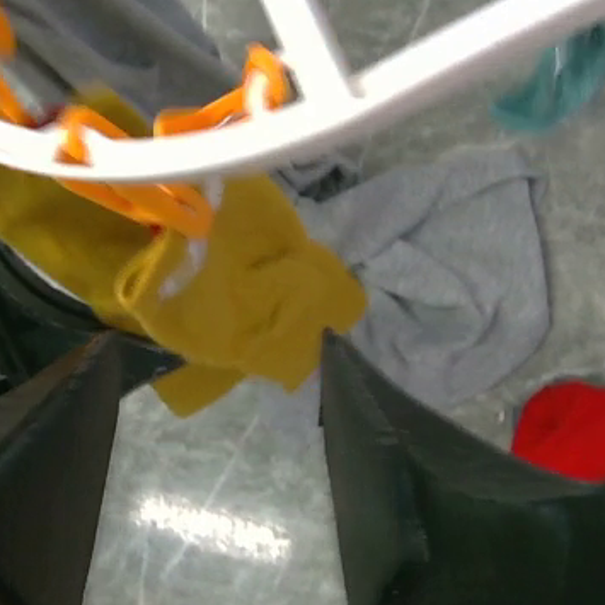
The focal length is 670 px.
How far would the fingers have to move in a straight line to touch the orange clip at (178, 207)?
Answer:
0.066 m
